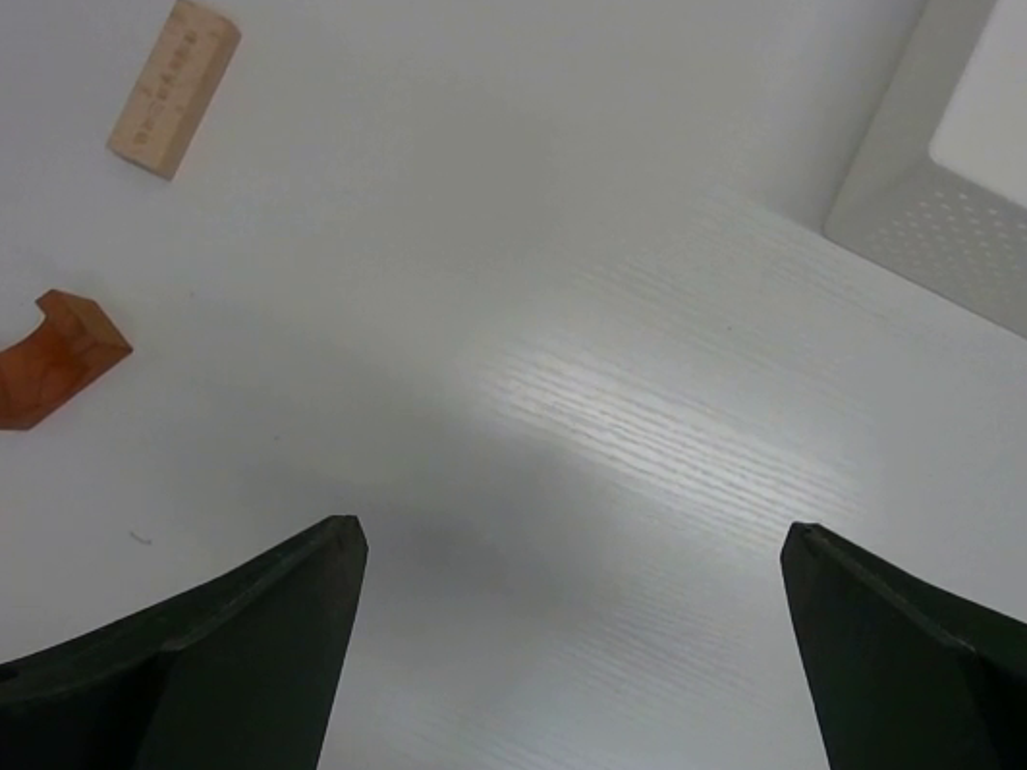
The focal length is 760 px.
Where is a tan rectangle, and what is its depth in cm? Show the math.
Position in the image: (195, 45)
Endpoints: (137, 165), (212, 12)
Size in pixels = √((212 − 137)² + (165 − 12)²) = 170 px
Physical size ≈ 7.5 cm
Depth = focal length × physical size ÷ size in pixels = 760 × 7.5 ÷ 170 = 33.5 cm
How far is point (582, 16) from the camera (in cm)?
35.2
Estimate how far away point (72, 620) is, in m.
0.339
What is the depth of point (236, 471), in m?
0.343
